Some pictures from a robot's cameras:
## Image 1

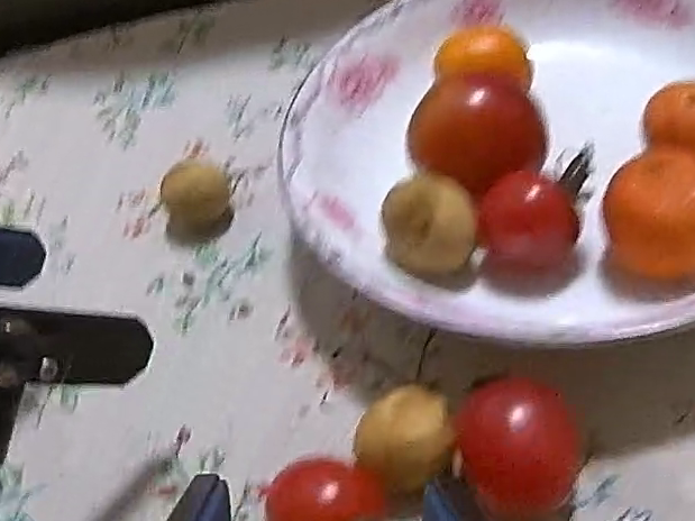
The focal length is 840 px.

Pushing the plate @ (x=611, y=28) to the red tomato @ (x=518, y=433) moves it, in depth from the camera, closer
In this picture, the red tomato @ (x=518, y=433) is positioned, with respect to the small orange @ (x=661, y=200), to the left.
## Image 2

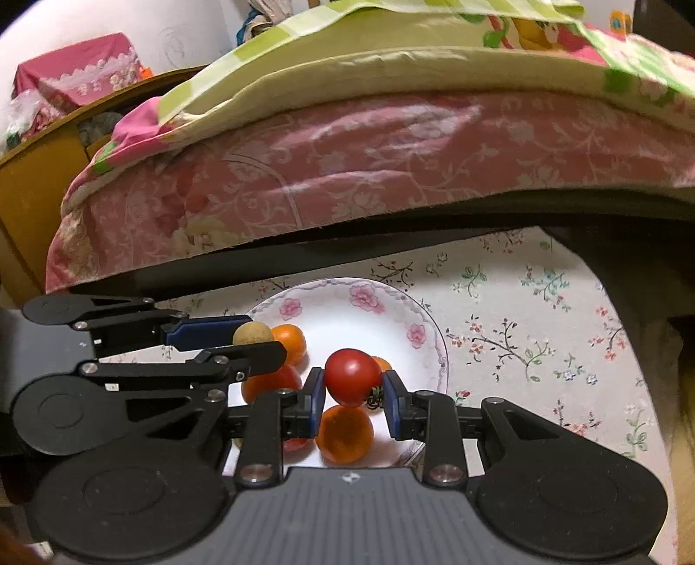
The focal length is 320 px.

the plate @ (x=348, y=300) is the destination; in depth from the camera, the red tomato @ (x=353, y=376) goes farther
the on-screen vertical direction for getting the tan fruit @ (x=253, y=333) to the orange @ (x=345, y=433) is down
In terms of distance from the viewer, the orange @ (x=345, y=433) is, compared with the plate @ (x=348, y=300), closer.
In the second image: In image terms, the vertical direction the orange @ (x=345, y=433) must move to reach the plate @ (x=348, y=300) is up.
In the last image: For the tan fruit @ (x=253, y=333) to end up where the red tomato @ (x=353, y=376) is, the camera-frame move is 0.057 m right, 0.013 m down and 0.044 m back.
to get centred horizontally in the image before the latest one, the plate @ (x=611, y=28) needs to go left.
